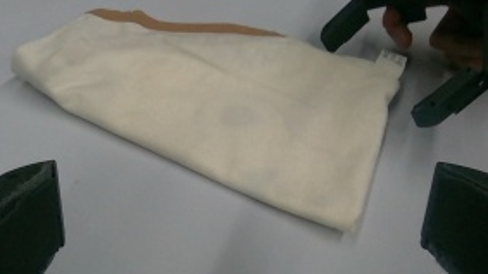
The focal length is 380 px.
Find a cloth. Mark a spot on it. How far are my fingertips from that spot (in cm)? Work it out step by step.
Where the fingertips would meet: at (240, 174), depth ≈ 11.4 cm
Cloth: at (261, 109), depth ≈ 25.1 cm
Forward = object depth - fingertip depth = 25.1 - 11.4 = 13.7 cm
Right of the fingertips ≈ 2.6 cm
Down from the fingertips ≈ -3.5 cm
Total distance = sqrt(forward^2 + right^2 + down^2) = sqrt(13.7^2 + 2.6^2 + (-3.5)^2) = 14.4 cm
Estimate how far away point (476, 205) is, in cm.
7.2
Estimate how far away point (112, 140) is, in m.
0.228
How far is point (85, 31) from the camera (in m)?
0.263
